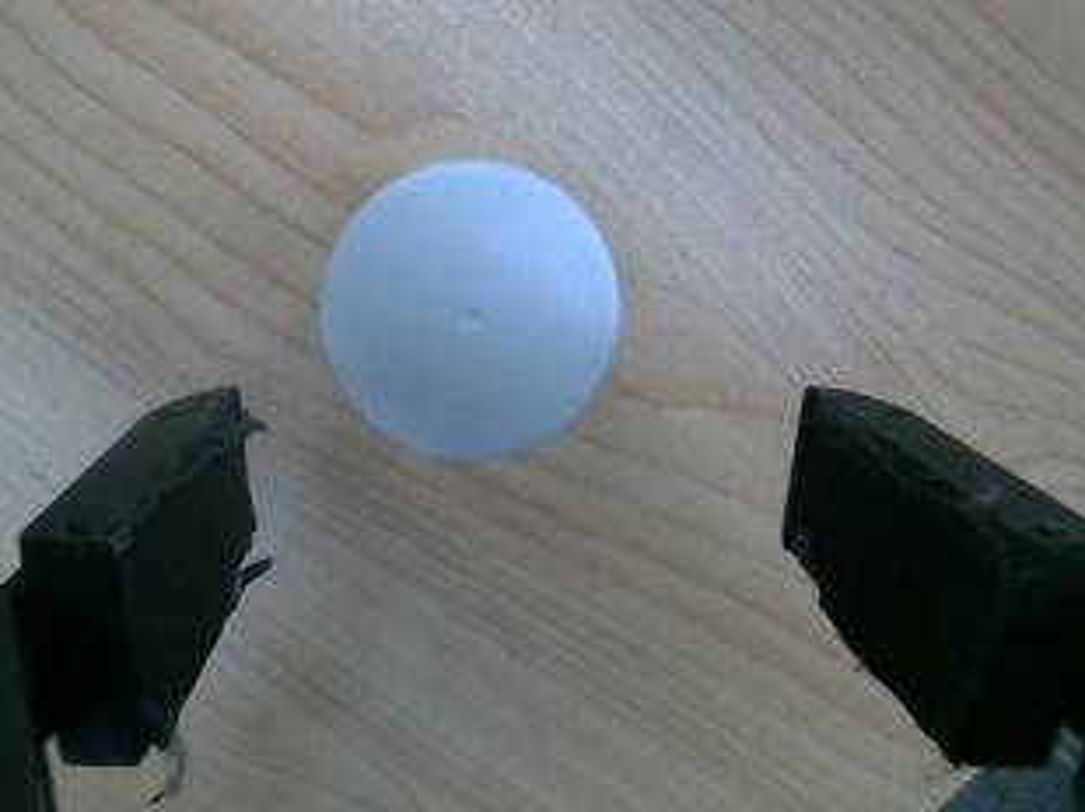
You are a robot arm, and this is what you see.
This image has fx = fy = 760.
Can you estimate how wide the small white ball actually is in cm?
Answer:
4 centimetres.
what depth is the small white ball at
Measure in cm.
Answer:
10 centimetres.
